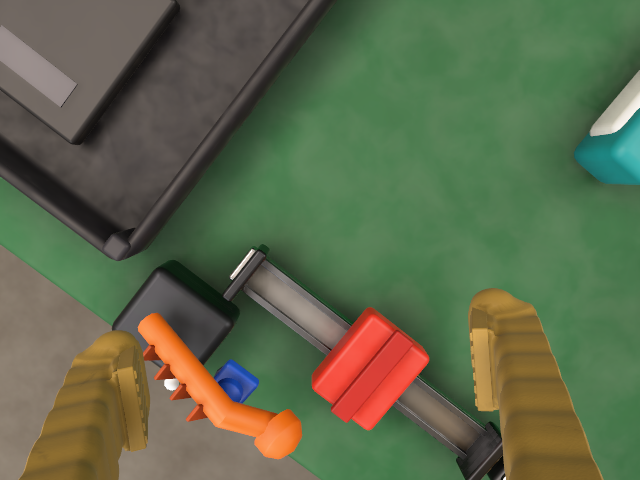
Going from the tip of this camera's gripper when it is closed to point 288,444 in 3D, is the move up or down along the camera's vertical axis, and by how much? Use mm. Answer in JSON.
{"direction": "down", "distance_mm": 97}

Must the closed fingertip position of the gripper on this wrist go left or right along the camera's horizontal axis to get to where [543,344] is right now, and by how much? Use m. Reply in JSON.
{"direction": "right", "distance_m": 0.079}

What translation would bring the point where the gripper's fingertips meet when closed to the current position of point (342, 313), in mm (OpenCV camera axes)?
(26, 16, 233)

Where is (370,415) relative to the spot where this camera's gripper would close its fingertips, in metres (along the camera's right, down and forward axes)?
(0.047, 0.095, 0.192)

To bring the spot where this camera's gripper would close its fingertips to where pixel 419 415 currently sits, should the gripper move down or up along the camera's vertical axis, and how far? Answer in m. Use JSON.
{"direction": "down", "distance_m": 0.106}

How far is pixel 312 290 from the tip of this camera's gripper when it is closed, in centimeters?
23.0

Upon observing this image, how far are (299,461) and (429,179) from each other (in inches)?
11.33

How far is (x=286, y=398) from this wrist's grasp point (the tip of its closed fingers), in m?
0.263

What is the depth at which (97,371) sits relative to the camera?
0.629ft

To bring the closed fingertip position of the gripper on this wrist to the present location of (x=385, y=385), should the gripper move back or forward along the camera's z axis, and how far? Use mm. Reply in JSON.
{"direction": "forward", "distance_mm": 189}

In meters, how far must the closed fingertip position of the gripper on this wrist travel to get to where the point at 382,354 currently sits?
0.191

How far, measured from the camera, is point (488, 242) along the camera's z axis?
17.93 inches

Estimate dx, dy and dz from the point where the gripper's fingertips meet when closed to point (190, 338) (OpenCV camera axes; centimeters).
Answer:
(-9.9, 2.9, 18.3)

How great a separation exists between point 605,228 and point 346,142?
0.800 ft

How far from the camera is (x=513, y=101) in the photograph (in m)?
0.440

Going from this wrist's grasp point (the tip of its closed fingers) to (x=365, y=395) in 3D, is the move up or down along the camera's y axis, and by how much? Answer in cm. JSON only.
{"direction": "down", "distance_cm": 7.5}

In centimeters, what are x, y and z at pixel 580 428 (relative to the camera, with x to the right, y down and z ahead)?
(5.9, 4.3, 11.6)

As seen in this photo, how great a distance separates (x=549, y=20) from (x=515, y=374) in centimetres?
38.6

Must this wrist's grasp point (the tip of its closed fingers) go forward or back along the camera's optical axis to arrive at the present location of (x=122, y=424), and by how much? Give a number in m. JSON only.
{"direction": "back", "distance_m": 0.042}

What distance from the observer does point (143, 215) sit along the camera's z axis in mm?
442
